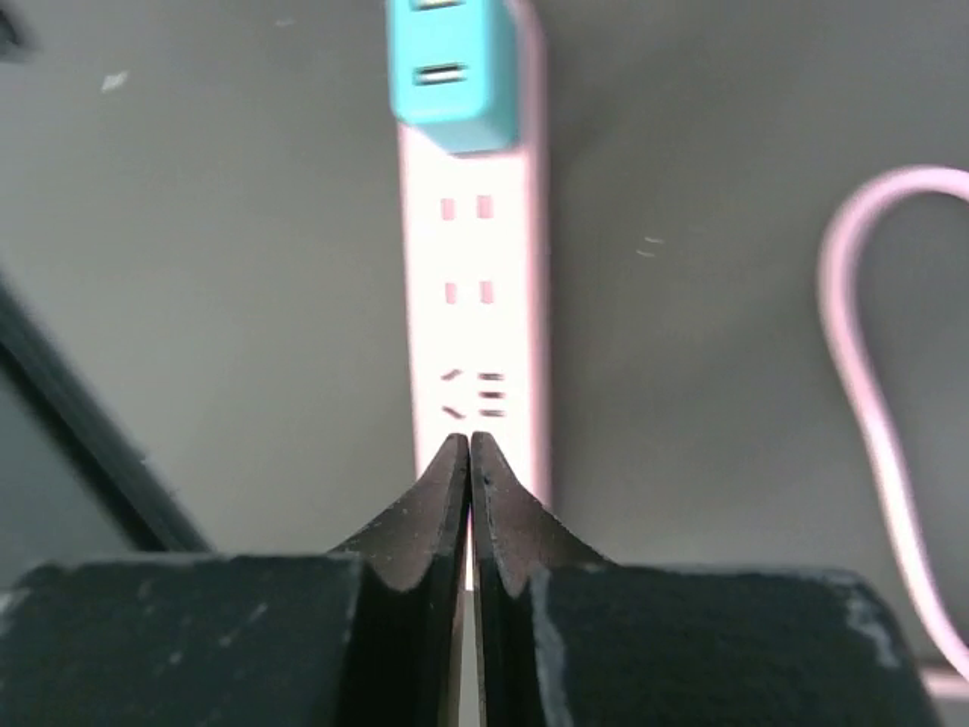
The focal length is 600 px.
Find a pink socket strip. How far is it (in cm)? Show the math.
Location: (476, 246)
Edges: (405, 254), (547, 251)
Apparent size = √((547 - 405)² + (254 - 251)²) = 142 px
Physical size ≈ 5.0 cm
Distance from the camera = focal length · physical size / apparent size = 600 · 5.0 / 142 = 21.1 cm
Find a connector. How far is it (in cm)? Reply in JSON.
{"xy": [456, 52], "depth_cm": 14.6}
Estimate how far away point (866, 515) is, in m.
0.20
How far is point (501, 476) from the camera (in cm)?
11.2
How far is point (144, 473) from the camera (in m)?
0.29
